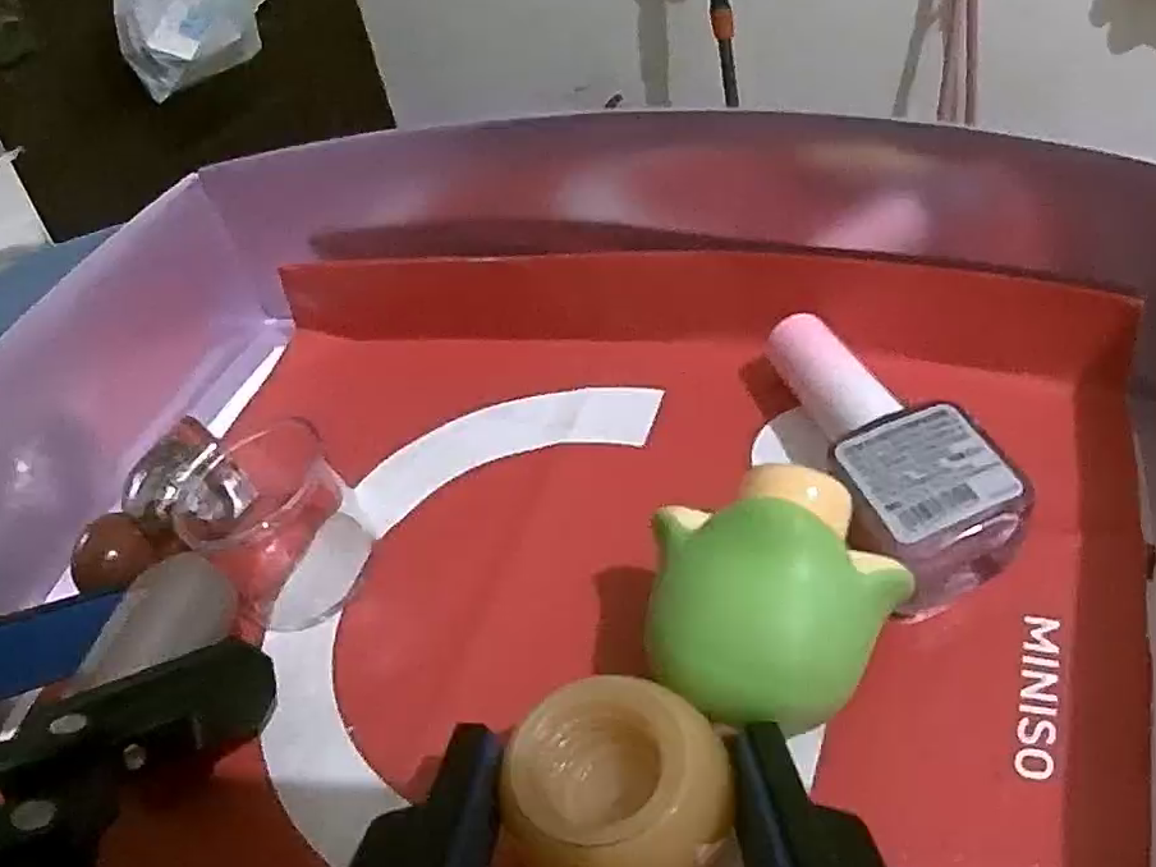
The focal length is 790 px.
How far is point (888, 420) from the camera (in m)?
0.15
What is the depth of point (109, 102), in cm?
72.9
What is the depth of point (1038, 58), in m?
0.94
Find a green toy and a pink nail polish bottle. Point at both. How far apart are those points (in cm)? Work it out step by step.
Green toy: at (764, 615), depth ~ 11.8 cm
Pink nail polish bottle: at (941, 499), depth ~ 13.6 cm
Difference in the image plane ~ 4.2 cm
Depth difference = 13.6 - 11.8 = 1.8 cm
Straight-line distance = sqrt(difference in the image plane**2 + depth difference**2) = sqrt(4.2**2 + 1.8**2) = 4.6 cm
